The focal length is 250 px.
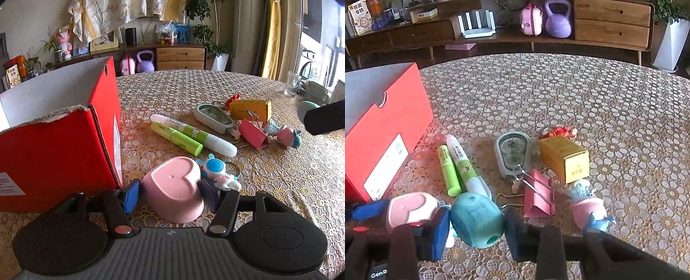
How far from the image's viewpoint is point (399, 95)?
31.6 cm

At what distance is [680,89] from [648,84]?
82mm

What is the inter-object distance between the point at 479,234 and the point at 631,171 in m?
0.254

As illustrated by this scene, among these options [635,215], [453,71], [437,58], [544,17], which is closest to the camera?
[635,215]

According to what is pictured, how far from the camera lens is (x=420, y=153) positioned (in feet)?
1.174

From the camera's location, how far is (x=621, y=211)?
26.4 cm

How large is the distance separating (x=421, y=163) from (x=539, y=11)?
4.925 ft

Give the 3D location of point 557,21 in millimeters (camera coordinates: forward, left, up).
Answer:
(1492, -278, 760)

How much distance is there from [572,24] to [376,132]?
1536 millimetres

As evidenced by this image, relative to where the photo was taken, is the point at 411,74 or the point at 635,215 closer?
the point at 635,215

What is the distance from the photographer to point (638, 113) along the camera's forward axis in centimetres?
39.7

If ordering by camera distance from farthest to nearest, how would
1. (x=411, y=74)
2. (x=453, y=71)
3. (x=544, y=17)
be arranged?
(x=544, y=17), (x=453, y=71), (x=411, y=74)

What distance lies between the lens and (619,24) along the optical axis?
54.47 inches

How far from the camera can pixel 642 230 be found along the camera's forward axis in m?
0.242

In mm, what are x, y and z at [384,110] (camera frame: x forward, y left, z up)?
(287, 167, 40)

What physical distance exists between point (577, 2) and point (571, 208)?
1.479 meters

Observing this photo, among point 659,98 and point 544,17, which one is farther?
point 544,17

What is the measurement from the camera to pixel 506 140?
34.4 cm

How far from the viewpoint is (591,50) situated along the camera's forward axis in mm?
1771

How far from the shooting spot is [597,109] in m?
0.409

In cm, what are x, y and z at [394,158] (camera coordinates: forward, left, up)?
(31.3, 16.6, -2.4)

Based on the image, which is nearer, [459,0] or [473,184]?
[473,184]

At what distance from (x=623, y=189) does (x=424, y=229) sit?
0.841 ft
